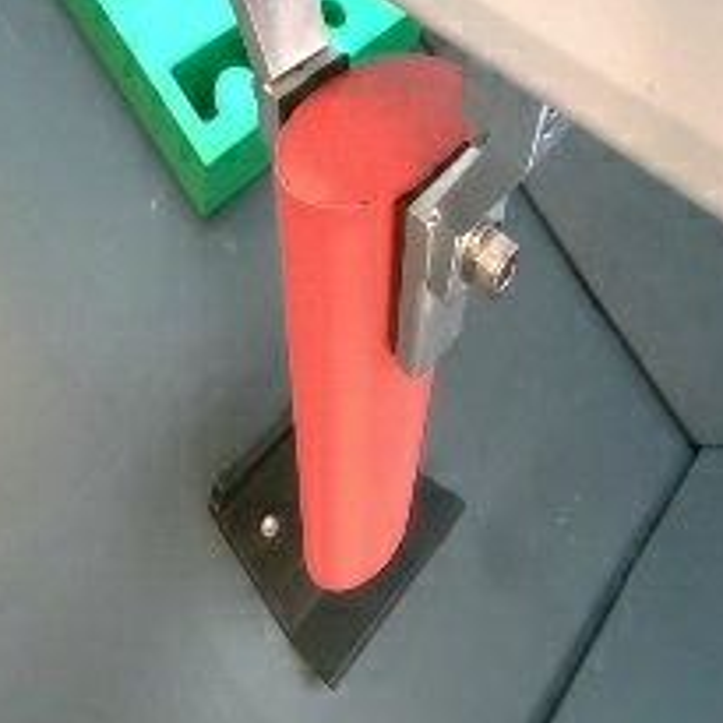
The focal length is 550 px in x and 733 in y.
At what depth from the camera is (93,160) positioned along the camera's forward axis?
1.223ft

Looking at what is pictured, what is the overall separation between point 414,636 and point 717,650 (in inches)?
7.82

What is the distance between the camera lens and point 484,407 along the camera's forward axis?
417 mm

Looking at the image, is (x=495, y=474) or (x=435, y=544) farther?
(x=495, y=474)

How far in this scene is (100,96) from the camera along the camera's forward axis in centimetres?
38.6

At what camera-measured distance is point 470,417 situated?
0.411m

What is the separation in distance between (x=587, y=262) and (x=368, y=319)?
38.6 cm

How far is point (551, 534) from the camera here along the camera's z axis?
40.7 cm

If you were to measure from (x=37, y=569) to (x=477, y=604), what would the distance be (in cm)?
27.6

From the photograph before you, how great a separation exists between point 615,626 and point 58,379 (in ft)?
1.290

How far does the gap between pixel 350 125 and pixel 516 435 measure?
0.325 metres

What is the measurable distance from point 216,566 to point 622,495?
1.021 ft

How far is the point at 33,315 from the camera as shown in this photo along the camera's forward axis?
334 mm

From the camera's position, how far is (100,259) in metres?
0.357

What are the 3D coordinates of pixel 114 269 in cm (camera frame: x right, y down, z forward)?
(-16.3, -4.5, 35.8)

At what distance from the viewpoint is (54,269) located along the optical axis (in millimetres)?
346

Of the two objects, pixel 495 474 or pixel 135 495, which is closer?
pixel 135 495

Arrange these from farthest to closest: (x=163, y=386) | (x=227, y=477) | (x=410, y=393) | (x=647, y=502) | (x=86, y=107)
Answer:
(x=647, y=502)
(x=86, y=107)
(x=163, y=386)
(x=227, y=477)
(x=410, y=393)

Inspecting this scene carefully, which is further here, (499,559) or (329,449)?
(499,559)

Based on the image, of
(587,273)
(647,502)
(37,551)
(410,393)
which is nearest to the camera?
(410,393)

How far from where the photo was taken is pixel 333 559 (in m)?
0.209

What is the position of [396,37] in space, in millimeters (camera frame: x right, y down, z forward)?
(28, -193, 443)

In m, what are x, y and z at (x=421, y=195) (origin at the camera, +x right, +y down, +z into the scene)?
(0.013, -0.026, 0.117)
